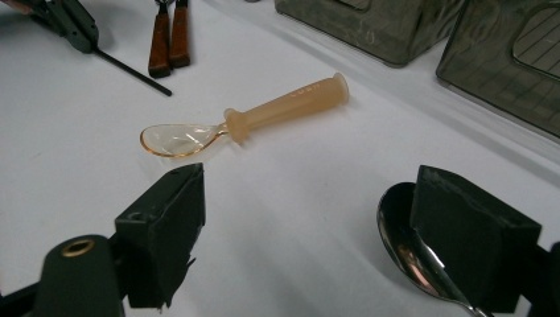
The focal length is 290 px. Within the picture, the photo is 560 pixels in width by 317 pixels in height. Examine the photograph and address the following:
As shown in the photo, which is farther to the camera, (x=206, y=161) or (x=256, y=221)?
(x=206, y=161)

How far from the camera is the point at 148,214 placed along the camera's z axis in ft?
0.206

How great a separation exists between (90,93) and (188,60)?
8.1cm

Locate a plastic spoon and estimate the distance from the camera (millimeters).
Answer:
(251, 119), 178 millimeters

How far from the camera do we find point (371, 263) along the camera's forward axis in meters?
0.126

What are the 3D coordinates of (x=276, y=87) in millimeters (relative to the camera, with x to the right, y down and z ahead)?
(-2, -51, 209)

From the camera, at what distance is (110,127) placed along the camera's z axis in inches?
7.82

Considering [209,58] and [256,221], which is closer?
[256,221]

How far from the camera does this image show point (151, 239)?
0.060 m

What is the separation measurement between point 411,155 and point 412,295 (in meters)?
0.075

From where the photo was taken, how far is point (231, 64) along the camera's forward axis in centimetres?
23.4

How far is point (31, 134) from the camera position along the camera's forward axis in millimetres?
201

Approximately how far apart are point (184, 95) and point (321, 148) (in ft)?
0.370

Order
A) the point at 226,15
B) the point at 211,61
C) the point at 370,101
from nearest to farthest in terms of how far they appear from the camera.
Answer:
the point at 370,101, the point at 211,61, the point at 226,15

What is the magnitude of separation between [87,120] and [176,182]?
6.75 inches

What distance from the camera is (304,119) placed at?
18.6 centimetres

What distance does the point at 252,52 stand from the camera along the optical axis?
0.795 ft

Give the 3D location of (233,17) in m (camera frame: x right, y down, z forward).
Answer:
(-0.046, -0.140, 0.285)

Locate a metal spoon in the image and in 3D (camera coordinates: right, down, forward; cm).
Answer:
(406,254), at (5.0, 3.8, 11.2)
